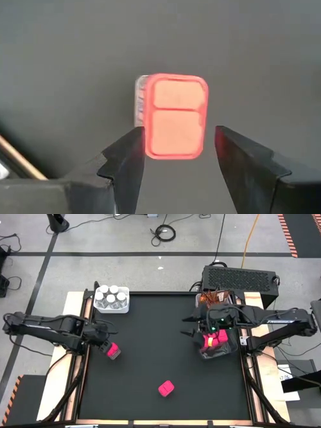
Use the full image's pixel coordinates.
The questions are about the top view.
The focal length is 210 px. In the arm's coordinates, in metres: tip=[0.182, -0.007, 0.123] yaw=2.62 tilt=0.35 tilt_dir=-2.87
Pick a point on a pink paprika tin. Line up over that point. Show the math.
Pink paprika tin: pixel (172, 116)
Spot straight below the gripper: (155, 119)
Gap right in the picture ≈ 0.012 m
Gap up in the picture ≈ 0.003 m
Picture right, in the arm's axes = (cos(yaw), sin(yaw)) = (cos(2.62), sin(2.62)) = (-0.867, 0.498)
Picture up, in the arm's axes = (-sin(yaw), cos(yaw)) = (-0.498, -0.867)
Move = gap right * picture right + gap up * picture up = 0.012 * (-0.867, 0.498) + 0.003 * (-0.498, -0.867) = (-0.012, 0.003) m
New position = tip + move = (0.182, -0.007) + (-0.012, 0.003) = (0.170, -0.004) m
Length of the move = sqrt((-0.012)^2 + 0.003^2) = 0.012 m
Lined up before moving (within 0.02 m)? 0.012 < 0.02, so yes
